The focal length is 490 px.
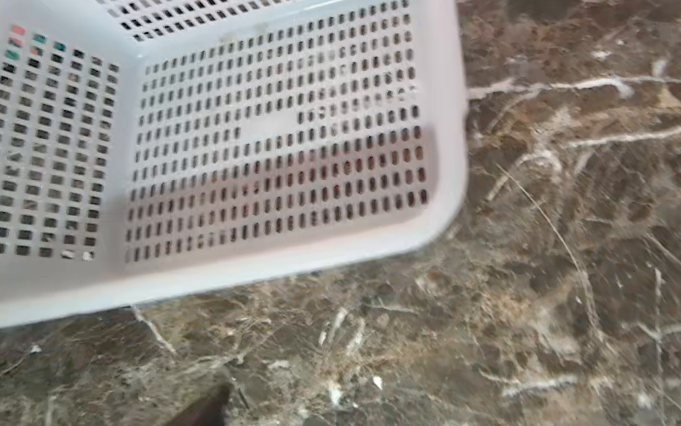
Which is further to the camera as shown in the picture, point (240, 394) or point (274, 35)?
point (274, 35)

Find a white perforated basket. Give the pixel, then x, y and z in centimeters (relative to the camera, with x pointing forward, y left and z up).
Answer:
(183, 288), at (30.0, 7.8, -3.5)

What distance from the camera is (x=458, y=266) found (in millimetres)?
340

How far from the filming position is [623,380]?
0.920ft

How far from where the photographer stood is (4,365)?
1.614ft

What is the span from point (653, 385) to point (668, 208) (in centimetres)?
10.2

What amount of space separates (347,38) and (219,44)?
0.415 ft

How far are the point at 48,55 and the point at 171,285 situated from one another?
25.5 cm

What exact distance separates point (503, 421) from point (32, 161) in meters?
0.39

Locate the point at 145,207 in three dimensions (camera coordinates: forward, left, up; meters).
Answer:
(0.464, 0.153, 0.009)

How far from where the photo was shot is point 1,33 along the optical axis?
1.405 feet

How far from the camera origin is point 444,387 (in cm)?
33.0

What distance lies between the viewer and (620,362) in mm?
283

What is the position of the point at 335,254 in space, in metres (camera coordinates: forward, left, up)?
(0.267, 0.000, -0.019)

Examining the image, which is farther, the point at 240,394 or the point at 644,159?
the point at 240,394

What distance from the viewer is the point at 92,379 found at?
0.45 meters

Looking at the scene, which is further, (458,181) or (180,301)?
(180,301)

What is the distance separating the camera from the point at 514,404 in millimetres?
308
